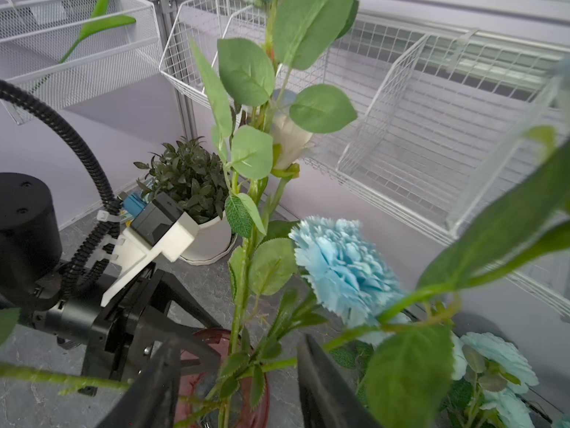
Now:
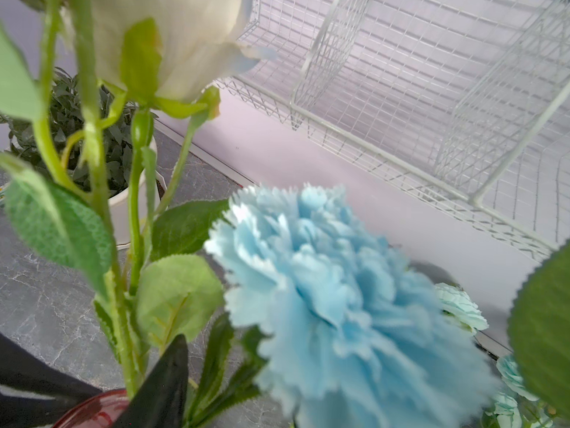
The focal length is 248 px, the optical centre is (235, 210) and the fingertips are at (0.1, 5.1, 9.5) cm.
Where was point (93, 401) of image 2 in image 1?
[217, 331]
